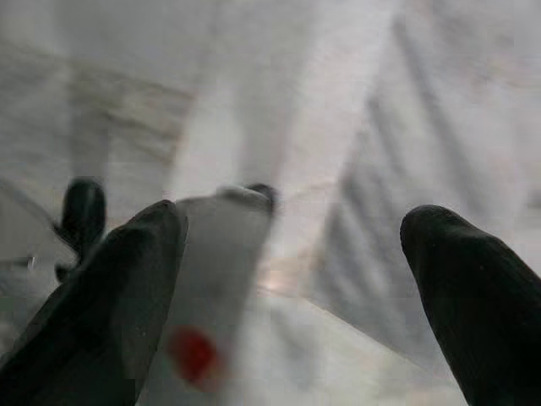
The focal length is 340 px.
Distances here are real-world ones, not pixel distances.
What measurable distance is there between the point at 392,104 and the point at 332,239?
25.8 cm

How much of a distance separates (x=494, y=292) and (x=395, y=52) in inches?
24.09

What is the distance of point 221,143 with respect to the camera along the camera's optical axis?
611 mm

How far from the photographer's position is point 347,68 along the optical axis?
0.588m

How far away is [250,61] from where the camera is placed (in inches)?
23.42

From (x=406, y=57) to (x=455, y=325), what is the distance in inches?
24.03

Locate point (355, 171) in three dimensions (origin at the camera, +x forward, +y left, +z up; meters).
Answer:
(0.603, -0.152, 0.052)

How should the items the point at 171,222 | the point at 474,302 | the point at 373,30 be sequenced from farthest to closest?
1. the point at 373,30
2. the point at 171,222
3. the point at 474,302

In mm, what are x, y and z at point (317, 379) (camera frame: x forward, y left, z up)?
(644, -91, -335)

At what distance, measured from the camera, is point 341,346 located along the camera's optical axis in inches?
24.98

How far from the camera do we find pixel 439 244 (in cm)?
8.1

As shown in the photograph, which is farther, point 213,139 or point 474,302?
point 213,139

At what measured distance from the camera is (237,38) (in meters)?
0.593

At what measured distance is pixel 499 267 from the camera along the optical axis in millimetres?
66

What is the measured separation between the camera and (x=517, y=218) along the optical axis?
1.963 ft

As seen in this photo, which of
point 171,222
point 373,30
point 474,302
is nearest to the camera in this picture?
point 474,302

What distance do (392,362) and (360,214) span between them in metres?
0.283

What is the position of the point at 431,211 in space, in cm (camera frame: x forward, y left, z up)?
(9.5, -4.5, -0.3)

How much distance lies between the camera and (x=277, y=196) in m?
0.615

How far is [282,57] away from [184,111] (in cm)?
19.6

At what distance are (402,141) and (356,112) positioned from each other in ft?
0.316

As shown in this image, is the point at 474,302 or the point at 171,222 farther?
the point at 171,222

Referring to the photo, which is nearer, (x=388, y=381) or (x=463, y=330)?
(x=463, y=330)
